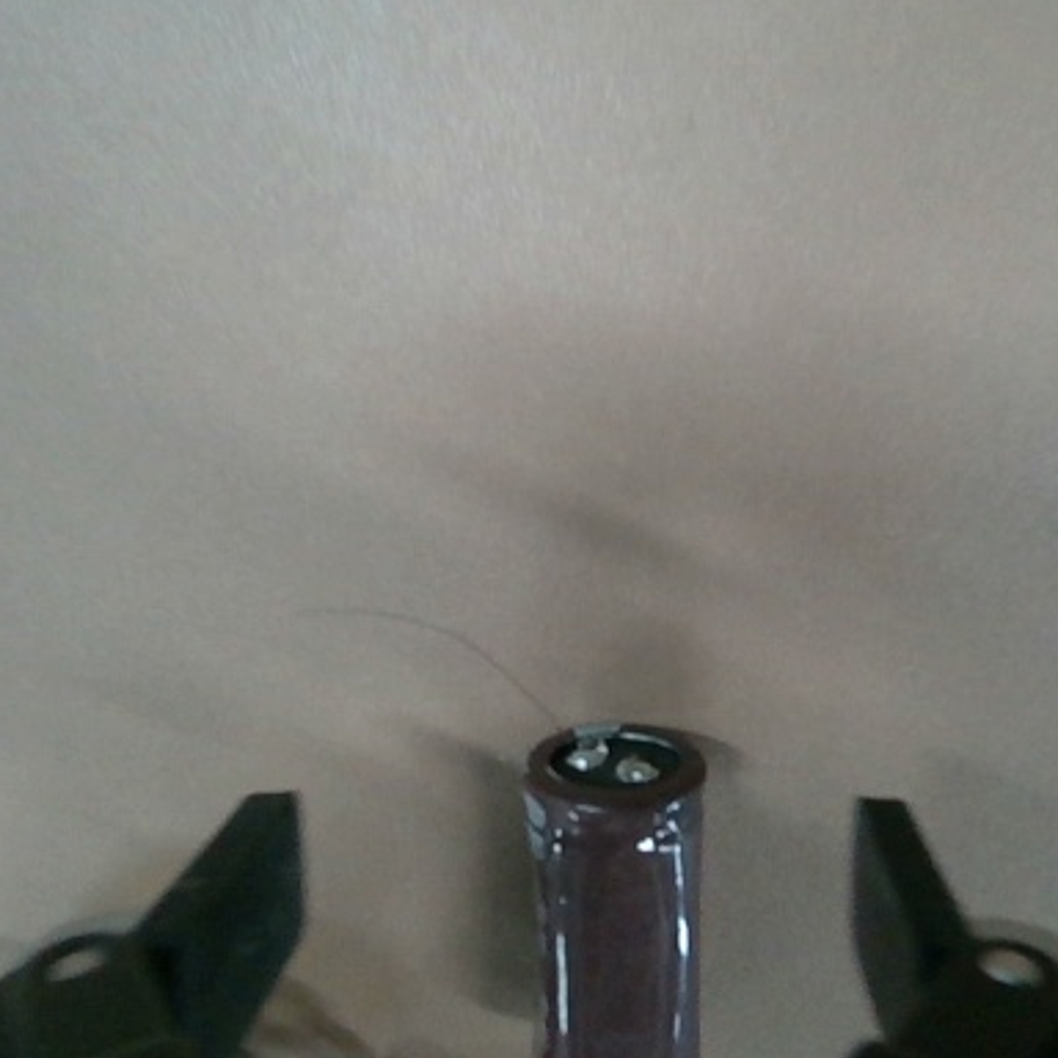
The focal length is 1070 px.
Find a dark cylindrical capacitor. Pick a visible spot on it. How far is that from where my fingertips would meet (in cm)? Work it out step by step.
Where the fingertips would meet: at (575, 867), depth: about 16.4 cm
Dark cylindrical capacitor: at (615, 916), depth: about 16.8 cm
Ahead = object depth - fingertip depth = 16.8 - 16.4 = 0.4 cm
Right of the fingertips: about 0.6 cm
Down from the fingertips: about 0.9 cm
Total distance = sqrt(ahead^2 + right^2 + down^2) = sqrt(0.4^2 + 0.6^2 + 0.9^2) = 1.2 cm
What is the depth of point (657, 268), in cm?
17.3
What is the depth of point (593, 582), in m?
0.182
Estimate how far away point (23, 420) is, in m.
0.182
